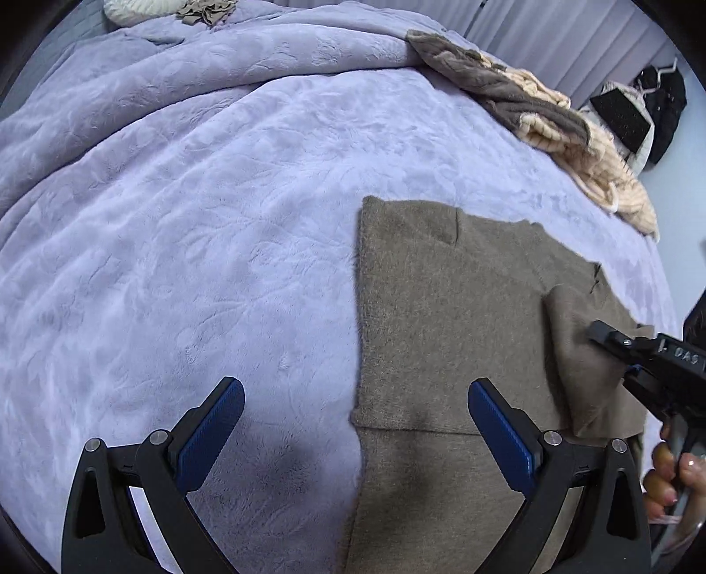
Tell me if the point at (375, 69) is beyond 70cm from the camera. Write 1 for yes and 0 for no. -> 0
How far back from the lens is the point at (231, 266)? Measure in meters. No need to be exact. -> Approximately 0.17m
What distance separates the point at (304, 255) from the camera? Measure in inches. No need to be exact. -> Approximately 7in
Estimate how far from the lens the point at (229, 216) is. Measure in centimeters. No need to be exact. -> Approximately 18cm
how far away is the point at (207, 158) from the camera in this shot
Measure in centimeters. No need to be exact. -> Approximately 20cm
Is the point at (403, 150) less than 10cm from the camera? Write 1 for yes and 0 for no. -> 0
